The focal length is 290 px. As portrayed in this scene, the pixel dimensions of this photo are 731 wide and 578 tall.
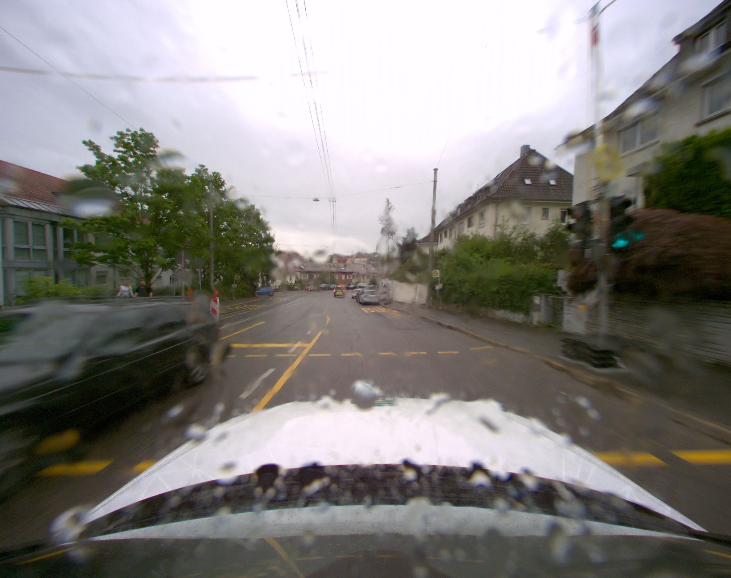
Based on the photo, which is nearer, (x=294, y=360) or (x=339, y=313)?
(x=294, y=360)

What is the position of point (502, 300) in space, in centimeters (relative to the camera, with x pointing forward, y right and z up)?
(1205, 576, -49)

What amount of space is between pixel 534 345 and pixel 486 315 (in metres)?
6.81

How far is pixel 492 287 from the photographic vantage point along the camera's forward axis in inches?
495

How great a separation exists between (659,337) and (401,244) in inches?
2222

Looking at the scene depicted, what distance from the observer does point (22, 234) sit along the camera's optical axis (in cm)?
1680

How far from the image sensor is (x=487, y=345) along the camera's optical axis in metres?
7.74

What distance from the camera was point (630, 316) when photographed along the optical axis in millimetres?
6555

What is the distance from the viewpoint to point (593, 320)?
7616 mm

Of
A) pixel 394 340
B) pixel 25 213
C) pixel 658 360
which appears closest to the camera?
pixel 658 360

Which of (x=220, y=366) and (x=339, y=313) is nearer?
(x=220, y=366)

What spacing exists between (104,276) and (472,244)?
27164 mm

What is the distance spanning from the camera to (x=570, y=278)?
709cm

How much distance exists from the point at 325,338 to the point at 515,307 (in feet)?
24.7

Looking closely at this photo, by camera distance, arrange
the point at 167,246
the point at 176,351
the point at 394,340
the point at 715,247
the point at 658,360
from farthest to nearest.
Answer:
1. the point at 167,246
2. the point at 394,340
3. the point at 658,360
4. the point at 715,247
5. the point at 176,351

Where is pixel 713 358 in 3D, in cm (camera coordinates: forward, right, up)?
(504, 617, -121)

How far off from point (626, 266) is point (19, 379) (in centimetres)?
920

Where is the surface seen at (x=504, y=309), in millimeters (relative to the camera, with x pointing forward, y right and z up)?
(12024, 5819, -836)

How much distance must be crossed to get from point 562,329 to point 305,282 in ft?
225

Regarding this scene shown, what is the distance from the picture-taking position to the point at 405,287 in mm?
29464

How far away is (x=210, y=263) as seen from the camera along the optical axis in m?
25.2

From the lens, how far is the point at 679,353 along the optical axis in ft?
18.2

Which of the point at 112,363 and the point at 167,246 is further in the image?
the point at 167,246
